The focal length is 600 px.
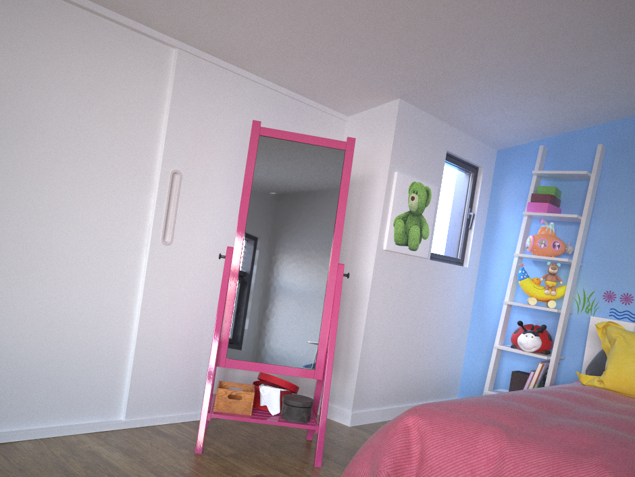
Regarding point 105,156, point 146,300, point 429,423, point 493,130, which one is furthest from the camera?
point 493,130

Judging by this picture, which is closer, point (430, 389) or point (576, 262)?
point (576, 262)

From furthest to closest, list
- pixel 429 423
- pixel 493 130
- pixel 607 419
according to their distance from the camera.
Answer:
pixel 493 130 > pixel 607 419 > pixel 429 423

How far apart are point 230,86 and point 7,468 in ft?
6.28

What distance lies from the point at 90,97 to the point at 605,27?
2225mm

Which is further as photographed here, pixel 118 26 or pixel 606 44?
pixel 606 44

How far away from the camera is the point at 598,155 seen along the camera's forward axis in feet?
12.1

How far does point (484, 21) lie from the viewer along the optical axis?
8.61 feet

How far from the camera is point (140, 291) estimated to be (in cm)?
271

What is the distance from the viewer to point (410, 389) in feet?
12.2

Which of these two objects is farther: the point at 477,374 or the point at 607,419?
the point at 477,374

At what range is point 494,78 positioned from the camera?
3.16 metres

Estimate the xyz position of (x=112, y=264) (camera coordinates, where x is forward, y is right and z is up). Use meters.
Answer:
(2.60, -0.89, -0.11)

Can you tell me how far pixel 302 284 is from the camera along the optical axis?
275cm

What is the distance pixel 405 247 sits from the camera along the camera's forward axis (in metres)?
3.51

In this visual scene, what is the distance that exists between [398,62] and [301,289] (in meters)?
1.20

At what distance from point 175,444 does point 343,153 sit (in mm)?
1521

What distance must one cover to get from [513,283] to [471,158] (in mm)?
865

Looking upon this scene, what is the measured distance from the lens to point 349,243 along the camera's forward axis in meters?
3.47

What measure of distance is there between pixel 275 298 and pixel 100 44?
129 centimetres

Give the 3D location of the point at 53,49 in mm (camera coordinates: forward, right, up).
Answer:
(2360, -1021, 725)

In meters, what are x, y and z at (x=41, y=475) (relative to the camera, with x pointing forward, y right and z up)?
(2.03, -0.96, -0.83)

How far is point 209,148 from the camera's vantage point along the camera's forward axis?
114 inches
